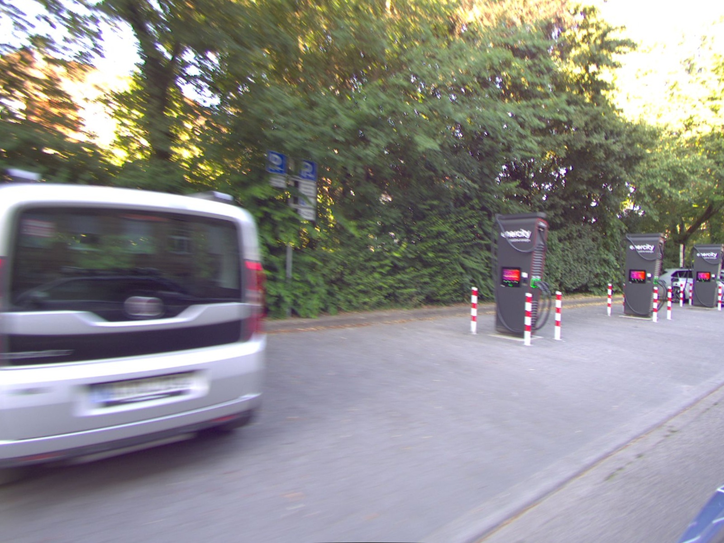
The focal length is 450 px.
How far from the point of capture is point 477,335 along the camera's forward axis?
28.0ft

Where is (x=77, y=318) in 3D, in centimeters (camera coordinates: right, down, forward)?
(-163, 26, 261)

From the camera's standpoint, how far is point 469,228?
43.6ft

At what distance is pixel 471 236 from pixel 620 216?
9.78 metres

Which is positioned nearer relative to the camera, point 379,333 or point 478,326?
point 379,333

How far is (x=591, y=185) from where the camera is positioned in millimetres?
16038

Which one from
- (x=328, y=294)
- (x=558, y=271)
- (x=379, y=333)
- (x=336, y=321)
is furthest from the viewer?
(x=558, y=271)

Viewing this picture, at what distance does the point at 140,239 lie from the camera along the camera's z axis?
9.12 ft

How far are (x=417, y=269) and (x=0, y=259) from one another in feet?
34.3

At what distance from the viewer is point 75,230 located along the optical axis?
8.62ft

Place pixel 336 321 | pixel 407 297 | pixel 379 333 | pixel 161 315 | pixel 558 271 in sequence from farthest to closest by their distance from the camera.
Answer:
pixel 558 271 > pixel 407 297 > pixel 336 321 > pixel 379 333 > pixel 161 315

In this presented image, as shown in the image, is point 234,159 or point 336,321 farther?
point 336,321

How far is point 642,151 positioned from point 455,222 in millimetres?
8950

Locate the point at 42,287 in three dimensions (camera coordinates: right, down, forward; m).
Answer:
(-1.80, 0.08, 2.57)

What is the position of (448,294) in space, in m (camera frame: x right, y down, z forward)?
(2.47, 0.62, 12.72)

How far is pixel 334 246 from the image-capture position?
10.4m

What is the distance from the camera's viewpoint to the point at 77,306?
262cm

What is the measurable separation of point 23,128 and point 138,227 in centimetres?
602

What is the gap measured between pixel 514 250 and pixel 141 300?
732cm

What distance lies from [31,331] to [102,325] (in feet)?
1.09

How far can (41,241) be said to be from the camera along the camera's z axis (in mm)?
2685

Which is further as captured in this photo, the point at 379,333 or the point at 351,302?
the point at 351,302

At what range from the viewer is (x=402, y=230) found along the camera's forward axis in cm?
1117
